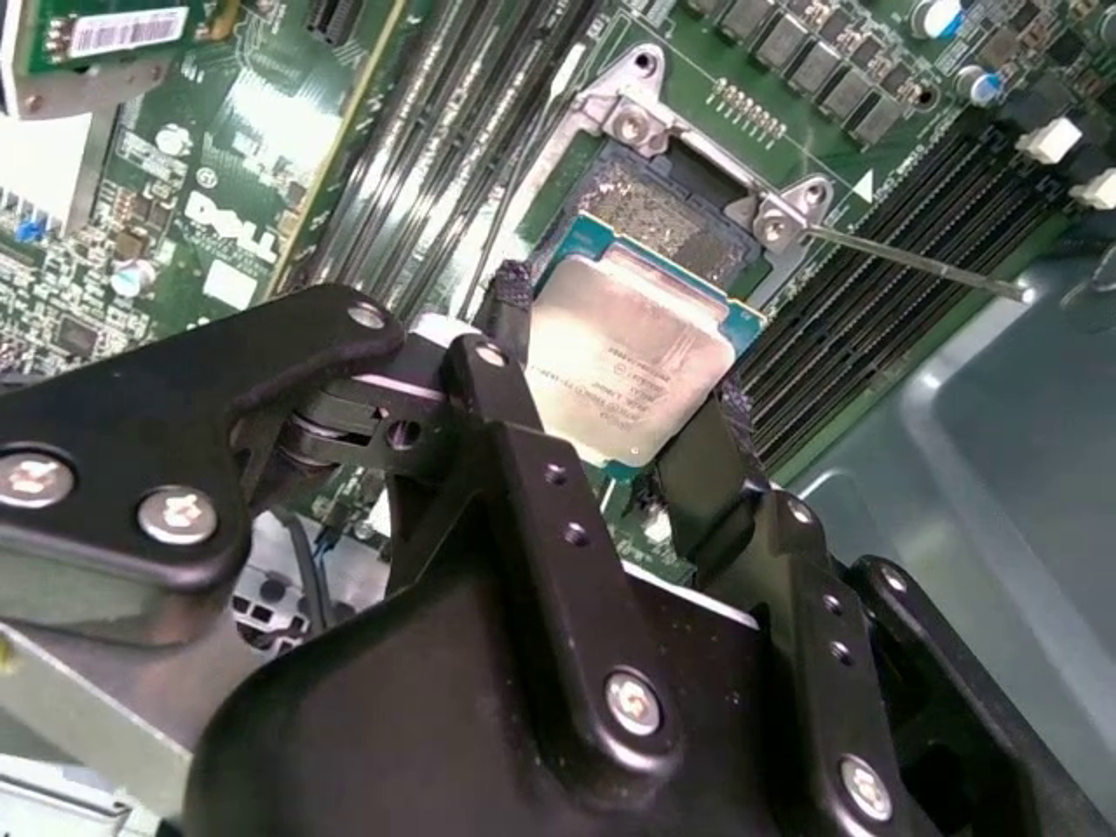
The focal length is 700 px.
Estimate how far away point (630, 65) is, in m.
0.166
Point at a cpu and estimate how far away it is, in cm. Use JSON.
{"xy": [649, 333], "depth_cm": 14.0}
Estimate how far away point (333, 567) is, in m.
0.291
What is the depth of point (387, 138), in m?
0.175
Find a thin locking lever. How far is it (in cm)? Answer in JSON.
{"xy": [916, 260], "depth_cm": 14.2}
